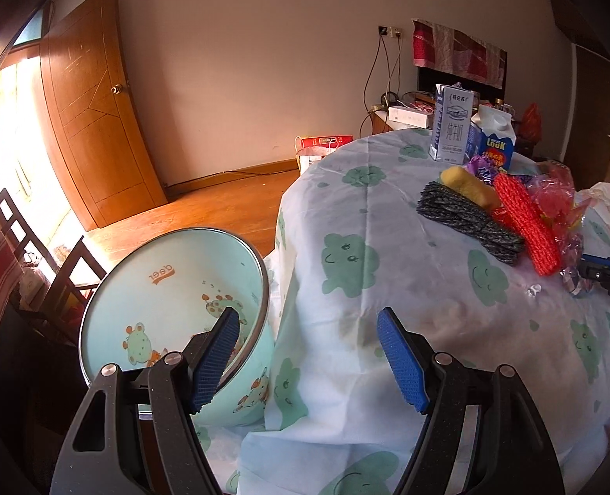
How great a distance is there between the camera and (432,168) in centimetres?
31.1

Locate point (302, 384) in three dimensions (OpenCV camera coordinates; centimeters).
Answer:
(-0.2, 9.7, 15.1)

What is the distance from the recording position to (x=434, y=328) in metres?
0.13

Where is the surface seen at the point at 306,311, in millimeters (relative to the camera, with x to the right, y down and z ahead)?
(1, 49, 181)

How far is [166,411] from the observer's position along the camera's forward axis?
0.150 feet

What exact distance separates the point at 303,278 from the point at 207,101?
5.240ft

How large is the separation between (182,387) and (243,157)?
1.74 metres

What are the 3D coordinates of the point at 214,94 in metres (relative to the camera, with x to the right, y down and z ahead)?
(-0.591, -0.995, 1.258)

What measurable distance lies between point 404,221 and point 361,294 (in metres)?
0.10

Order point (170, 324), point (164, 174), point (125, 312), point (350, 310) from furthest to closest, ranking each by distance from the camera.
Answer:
point (164, 174) → point (170, 324) → point (125, 312) → point (350, 310)

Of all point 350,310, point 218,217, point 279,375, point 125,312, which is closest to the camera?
point 350,310

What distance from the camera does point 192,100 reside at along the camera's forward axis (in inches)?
49.08

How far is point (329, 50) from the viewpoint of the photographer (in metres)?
1.16

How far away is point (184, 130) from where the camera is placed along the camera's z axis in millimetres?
1371

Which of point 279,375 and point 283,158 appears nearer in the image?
point 279,375

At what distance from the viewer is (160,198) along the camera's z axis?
60.82 inches

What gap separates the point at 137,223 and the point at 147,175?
360 mm

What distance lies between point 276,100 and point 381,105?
721mm

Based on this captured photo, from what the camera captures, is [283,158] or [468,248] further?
[283,158]

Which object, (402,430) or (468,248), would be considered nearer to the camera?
(402,430)

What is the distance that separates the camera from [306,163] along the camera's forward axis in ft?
4.27

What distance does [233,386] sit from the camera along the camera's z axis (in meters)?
0.15

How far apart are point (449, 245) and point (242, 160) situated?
5.468 feet
